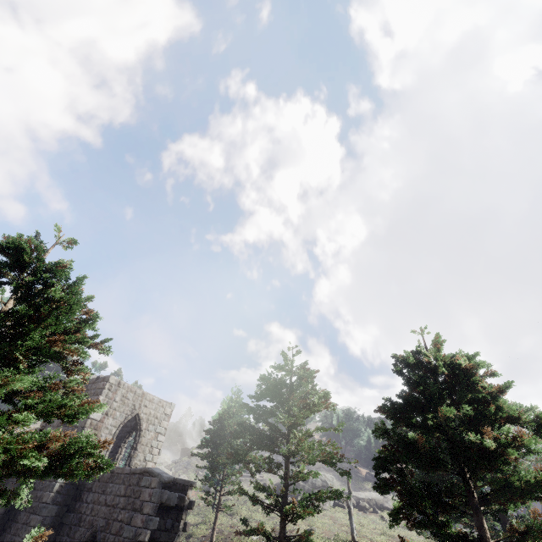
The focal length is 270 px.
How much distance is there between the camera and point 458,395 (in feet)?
27.8

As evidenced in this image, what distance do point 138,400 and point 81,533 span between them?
6.81 m

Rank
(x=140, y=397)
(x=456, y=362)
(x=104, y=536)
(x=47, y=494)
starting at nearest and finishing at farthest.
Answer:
(x=456, y=362)
(x=104, y=536)
(x=47, y=494)
(x=140, y=397)

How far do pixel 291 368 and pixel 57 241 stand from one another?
1341 cm

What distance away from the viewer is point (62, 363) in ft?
21.6

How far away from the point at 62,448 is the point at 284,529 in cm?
1180

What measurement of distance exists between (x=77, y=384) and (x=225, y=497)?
133 ft

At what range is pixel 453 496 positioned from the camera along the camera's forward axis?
8.24 metres

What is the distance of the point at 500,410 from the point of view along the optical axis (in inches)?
281

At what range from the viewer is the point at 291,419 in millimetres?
12742

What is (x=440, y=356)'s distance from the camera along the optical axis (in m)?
8.67

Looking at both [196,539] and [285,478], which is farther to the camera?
[196,539]

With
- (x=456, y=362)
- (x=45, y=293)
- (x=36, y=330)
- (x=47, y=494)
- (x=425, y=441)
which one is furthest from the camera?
(x=47, y=494)

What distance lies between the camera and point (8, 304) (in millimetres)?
6047

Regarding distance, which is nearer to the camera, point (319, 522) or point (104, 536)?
point (104, 536)

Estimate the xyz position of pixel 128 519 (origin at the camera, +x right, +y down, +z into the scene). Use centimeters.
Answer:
(-620, 1079, 1177)

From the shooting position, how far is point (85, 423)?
50.4 ft

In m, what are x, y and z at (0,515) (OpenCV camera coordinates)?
(-13.23, 11.95, 13.25)

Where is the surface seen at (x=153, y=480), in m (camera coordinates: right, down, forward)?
(-5.36, 9.58, 12.38)

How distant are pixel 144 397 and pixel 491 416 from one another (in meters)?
19.4

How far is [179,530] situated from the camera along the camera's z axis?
13641 mm

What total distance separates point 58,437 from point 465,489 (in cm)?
1006

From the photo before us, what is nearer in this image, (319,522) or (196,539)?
(196,539)
